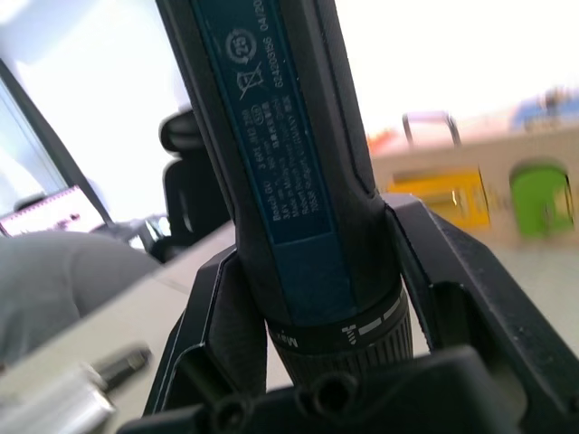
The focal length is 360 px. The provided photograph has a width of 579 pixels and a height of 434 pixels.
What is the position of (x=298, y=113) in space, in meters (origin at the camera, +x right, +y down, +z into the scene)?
(0.001, -0.018, 0.064)

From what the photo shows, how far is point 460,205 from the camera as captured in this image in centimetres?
38.4

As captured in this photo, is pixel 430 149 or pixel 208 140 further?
pixel 430 149

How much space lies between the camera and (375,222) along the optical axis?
75mm

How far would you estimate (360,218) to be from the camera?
0.237 ft

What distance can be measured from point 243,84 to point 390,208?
0.133ft

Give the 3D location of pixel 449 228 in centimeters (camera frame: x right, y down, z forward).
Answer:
(3.1, 0.3, 6.9)

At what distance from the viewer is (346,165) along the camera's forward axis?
0.07 metres

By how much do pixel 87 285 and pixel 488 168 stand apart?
32.93 inches

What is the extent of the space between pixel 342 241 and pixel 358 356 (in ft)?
0.09

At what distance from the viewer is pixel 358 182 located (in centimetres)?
7.1

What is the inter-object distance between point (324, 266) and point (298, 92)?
3.4 cm

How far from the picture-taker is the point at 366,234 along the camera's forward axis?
0.241 feet

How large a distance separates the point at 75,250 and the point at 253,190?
93.0cm

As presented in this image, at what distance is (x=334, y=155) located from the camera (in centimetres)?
6.6

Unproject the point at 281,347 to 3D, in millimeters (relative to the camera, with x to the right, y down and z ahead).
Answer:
(-2, 32, 84)

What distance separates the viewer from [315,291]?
0.246 feet

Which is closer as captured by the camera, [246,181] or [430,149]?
[246,181]

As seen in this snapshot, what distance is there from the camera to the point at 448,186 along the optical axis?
0.39 m
